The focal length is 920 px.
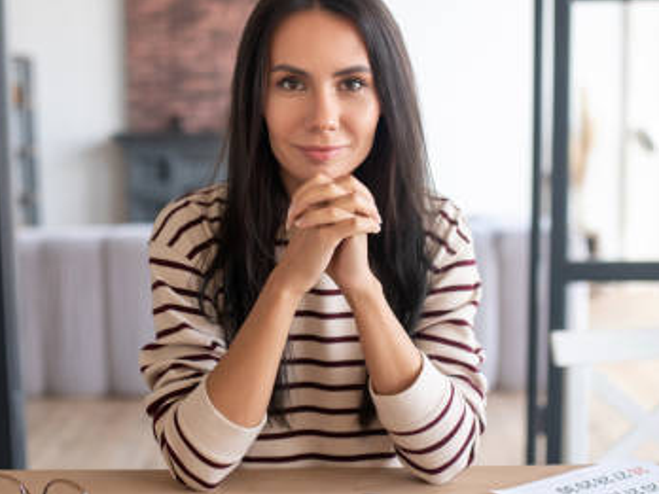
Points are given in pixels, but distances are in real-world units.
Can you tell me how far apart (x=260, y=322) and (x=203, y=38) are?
6079 millimetres

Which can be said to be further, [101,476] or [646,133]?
[646,133]

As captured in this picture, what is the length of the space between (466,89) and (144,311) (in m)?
3.90

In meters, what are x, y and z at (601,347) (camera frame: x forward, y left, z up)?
(1.41, -0.41, -0.15)

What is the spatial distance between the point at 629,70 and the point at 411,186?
436cm

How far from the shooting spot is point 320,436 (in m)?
1.25

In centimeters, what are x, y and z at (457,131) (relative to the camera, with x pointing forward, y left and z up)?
(692, -94, 85)

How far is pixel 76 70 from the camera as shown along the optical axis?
6.95 meters

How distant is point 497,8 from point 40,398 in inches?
180

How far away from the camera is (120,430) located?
3365 millimetres

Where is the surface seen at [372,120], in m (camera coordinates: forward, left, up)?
(1.16, -0.05, 0.16)

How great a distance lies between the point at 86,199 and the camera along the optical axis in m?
7.03

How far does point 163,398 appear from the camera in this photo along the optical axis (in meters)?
1.11

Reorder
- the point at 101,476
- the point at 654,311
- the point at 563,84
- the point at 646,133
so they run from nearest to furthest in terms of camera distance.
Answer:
the point at 101,476 → the point at 563,84 → the point at 654,311 → the point at 646,133

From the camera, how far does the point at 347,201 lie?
1.04 m

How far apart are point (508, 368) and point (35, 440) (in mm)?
1902

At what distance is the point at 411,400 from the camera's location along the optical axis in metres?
1.02

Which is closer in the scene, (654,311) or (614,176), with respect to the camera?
(654,311)

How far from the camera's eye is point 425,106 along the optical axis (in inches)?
269

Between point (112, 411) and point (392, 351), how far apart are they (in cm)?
280

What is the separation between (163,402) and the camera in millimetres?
1109

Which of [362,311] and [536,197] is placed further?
[536,197]

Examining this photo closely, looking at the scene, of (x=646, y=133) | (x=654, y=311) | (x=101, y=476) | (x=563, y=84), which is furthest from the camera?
(x=646, y=133)
